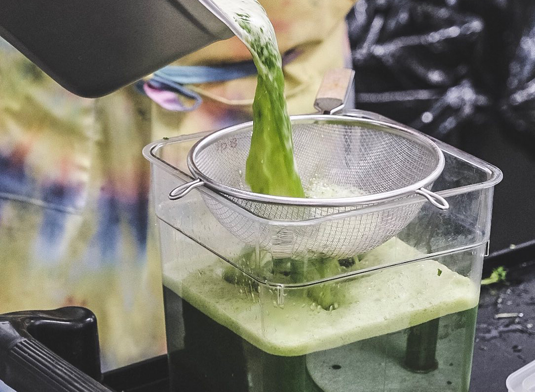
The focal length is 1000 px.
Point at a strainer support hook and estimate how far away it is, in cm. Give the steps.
Location: (185, 189)
Endpoints: (169, 197), (202, 180)
Size in pixels = √((202 - 169)² + (197 - 180)²) = 37 px
True size ≈ 3.5 cm
Distance = focal length · true size / size in pixels = 1000 · 3.5 / 37 = 94.6 cm
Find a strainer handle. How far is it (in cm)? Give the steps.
Location: (334, 90)
Endpoints: (321, 112), (347, 68)
Size in pixels = √((347 - 321)² + (112 - 68)²) = 51 px
True size ≈ 5.8 cm
Distance = focal length · true size / size in pixels = 1000 · 5.8 / 51 = 113.7 cm
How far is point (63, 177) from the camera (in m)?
1.108
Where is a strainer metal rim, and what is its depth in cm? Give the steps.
Location: (332, 200)
Endpoints: (191, 170), (443, 163)
Size in pixels = √((443 - 191)² + (170 - 163)²) = 252 px
True size ≈ 23.7 cm
Distance = focal length · true size / size in pixels = 1000 · 23.7 / 252 = 94.0 cm
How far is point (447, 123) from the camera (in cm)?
140.4
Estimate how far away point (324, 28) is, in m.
1.245
